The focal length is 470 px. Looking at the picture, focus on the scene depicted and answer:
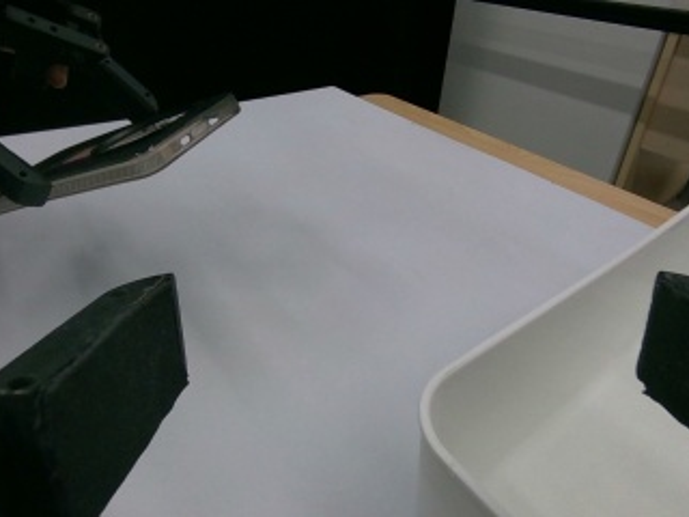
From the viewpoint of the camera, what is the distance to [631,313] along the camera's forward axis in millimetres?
242

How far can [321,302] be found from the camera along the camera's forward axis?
1.015 ft

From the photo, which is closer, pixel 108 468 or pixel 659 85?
pixel 108 468

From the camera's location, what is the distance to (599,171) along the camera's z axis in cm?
150.7

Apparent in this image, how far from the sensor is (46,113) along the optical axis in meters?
0.948

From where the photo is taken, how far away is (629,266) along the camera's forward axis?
0.198 m

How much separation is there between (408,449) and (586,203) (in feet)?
1.059

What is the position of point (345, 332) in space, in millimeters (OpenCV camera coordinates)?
(1, 45, 287)

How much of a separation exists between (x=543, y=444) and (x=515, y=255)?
169 millimetres

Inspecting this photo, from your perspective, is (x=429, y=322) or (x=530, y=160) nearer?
(x=429, y=322)

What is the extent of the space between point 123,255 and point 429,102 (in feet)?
4.910

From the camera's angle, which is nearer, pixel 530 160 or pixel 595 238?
pixel 595 238

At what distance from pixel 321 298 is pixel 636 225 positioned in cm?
29.2

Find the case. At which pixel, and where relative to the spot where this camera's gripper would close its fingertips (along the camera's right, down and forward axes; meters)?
[106,156], offset (-0.123, -0.053, 0.107)

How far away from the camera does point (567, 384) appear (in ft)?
0.744

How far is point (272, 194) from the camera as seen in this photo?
0.436m

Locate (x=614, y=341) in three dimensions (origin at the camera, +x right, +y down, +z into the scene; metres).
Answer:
(0.149, 0.046, 0.249)

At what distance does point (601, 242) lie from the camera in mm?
373
